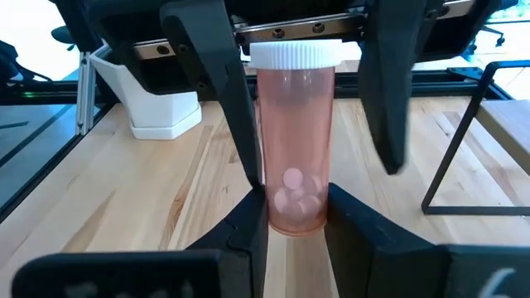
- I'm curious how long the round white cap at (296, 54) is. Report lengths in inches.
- 1.1in
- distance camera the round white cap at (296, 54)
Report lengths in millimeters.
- 73mm
